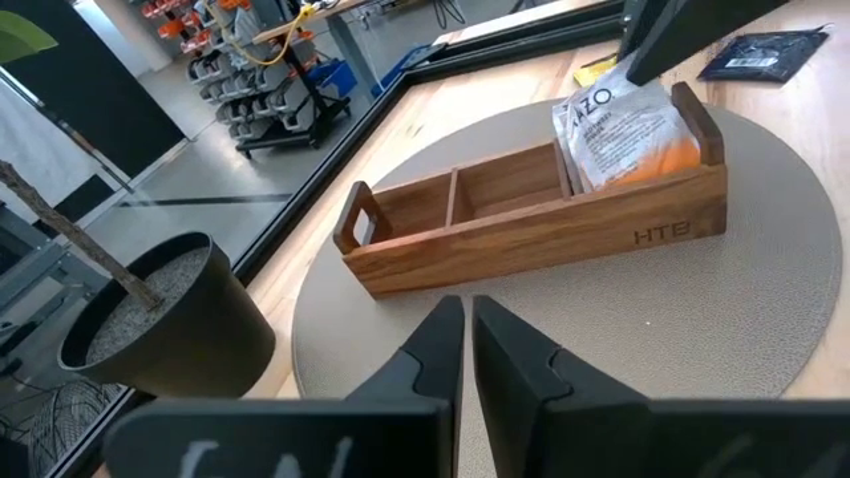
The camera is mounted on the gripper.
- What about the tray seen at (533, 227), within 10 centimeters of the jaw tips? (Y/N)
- N
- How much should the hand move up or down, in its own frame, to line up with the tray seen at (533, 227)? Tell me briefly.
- Shift 2.7 centimeters down.
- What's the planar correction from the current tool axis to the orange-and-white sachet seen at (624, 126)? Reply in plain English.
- 9.7 centimeters to the right and 3.5 centimeters up, then it's aligned.
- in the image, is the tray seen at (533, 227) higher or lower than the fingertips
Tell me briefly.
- The tray seen at (533, 227) is higher in the image.
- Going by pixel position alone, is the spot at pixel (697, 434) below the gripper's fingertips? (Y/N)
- Y.
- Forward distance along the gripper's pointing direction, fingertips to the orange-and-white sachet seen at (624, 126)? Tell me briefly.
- 14.6 centimeters more.
